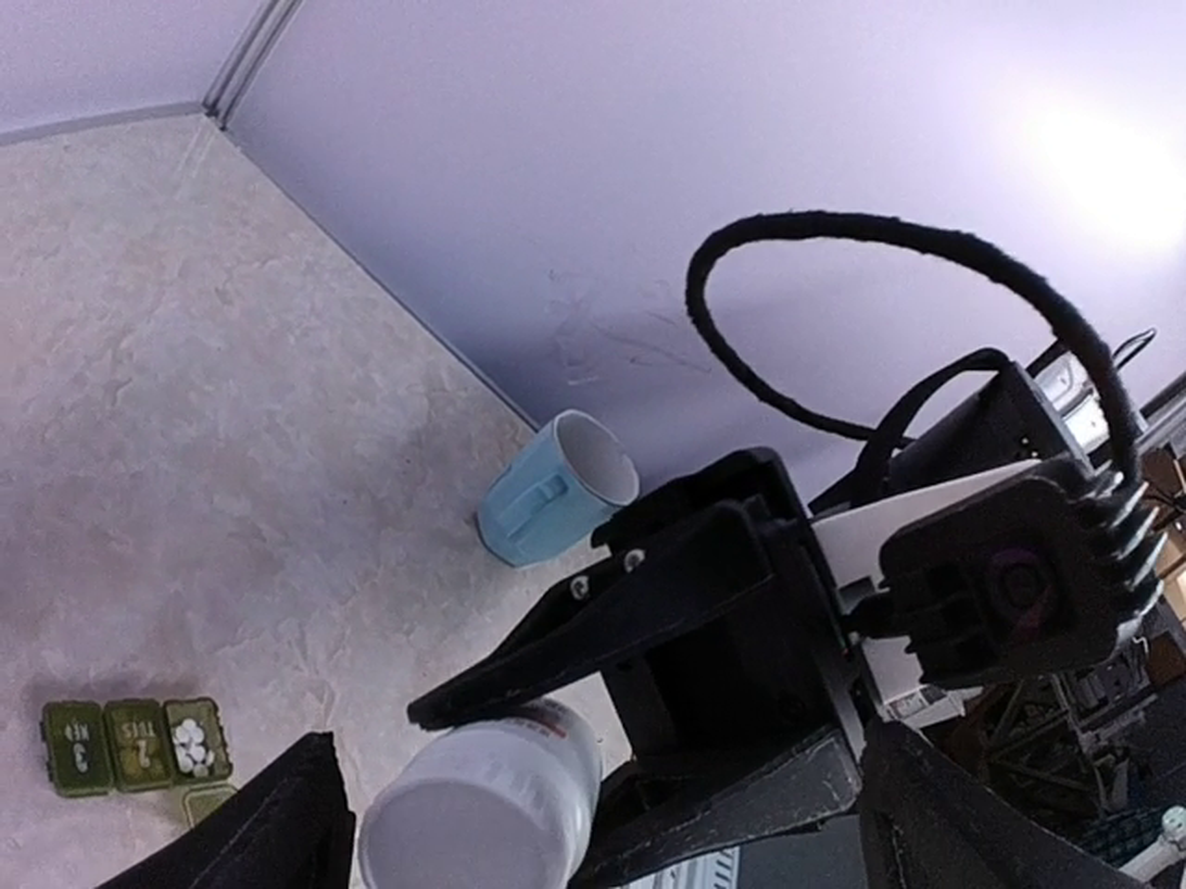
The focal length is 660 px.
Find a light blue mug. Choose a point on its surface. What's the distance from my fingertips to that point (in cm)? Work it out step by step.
Where the fingertips would meet: pixel (602, 769), depth ≈ 9.4 cm
Light blue mug: pixel (558, 486), depth ≈ 43.8 cm
Ahead = object depth - fingertip depth = 43.8 - 9.4 = 34.4 cm
Right of the fingertips ≈ -2.5 cm
Down from the fingertips ≈ -2.4 cm
Total distance = sqrt(ahead^2 + right^2 + down^2) = sqrt(34.4^2 + (-2.5)^2 + (-2.4)^2) = 34.6 cm
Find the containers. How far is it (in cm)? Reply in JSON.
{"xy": [112, 747], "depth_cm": 20.4}
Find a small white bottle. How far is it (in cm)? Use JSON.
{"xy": [486, 812], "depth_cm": 7.6}
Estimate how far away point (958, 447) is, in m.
0.185
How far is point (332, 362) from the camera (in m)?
0.497
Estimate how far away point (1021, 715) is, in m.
2.952
